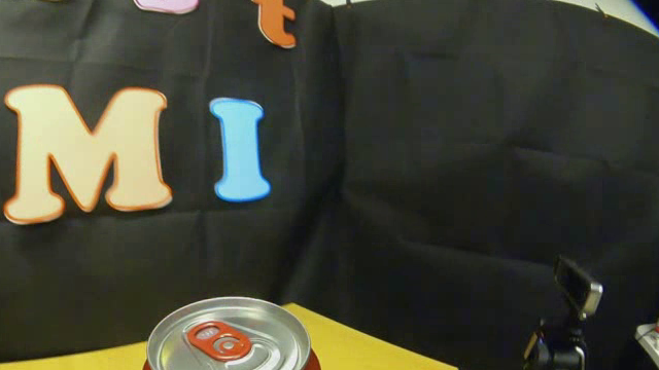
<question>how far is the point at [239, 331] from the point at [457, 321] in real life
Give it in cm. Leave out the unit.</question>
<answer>92.8</answer>
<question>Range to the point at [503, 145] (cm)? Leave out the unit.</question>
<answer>91.5</answer>
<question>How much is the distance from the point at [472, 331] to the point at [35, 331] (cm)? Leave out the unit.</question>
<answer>109.6</answer>
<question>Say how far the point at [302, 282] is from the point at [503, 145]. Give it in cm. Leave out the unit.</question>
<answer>78.7</answer>
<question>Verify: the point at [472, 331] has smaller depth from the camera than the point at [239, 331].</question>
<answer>No.</answer>
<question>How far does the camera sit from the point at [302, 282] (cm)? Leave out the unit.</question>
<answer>94.9</answer>
